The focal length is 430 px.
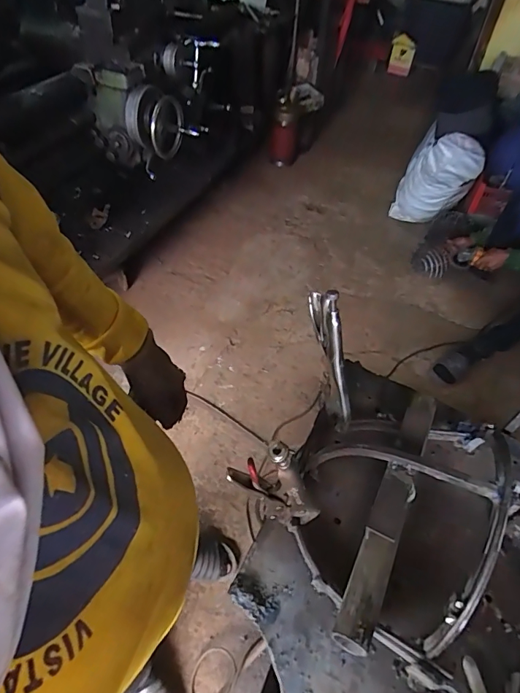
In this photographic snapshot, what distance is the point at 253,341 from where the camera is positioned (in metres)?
1.811

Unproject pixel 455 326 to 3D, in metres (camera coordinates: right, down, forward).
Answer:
(0.857, -0.088, 1.886)

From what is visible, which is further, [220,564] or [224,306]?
[224,306]

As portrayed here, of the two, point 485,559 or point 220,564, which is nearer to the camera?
point 485,559

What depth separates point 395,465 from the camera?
0.411 m

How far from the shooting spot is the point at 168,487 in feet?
1.091

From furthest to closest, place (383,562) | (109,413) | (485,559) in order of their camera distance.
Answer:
(383,562) → (485,559) → (109,413)

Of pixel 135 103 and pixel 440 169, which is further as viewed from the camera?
pixel 440 169

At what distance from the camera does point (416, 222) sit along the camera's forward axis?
239.1cm

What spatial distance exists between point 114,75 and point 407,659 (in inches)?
62.62

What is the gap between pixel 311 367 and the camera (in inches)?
67.33

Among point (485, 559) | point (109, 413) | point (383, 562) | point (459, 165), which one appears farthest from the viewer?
point (459, 165)

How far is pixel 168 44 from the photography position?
136.5 cm

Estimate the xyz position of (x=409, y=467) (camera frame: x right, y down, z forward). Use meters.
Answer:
(0.141, 0.114, 0.405)

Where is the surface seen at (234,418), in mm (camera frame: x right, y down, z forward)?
(-93, 258, 1540)

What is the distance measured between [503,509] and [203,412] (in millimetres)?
1245

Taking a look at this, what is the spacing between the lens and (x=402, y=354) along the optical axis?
1.774 m

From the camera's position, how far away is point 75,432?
0.856 feet

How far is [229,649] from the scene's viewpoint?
1067mm

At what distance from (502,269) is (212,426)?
1.392m

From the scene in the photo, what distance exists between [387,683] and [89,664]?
0.894 ft

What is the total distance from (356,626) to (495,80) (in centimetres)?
256.3

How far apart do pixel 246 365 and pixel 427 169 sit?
4.841 ft
